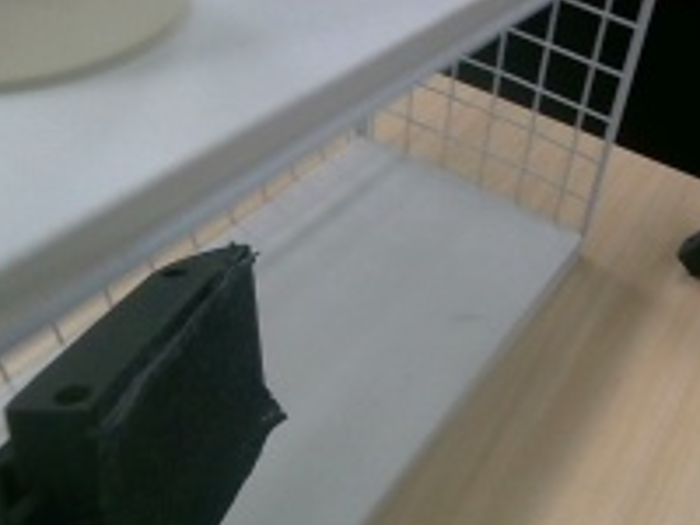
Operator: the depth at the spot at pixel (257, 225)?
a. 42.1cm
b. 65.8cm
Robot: a.
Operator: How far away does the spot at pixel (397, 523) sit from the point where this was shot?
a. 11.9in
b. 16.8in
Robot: a.
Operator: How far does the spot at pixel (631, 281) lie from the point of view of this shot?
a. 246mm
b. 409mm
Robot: b.
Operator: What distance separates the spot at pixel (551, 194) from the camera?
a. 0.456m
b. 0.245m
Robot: a.
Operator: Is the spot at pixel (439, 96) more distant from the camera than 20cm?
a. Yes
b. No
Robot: a.
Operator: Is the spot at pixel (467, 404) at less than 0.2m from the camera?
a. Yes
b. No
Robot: b.
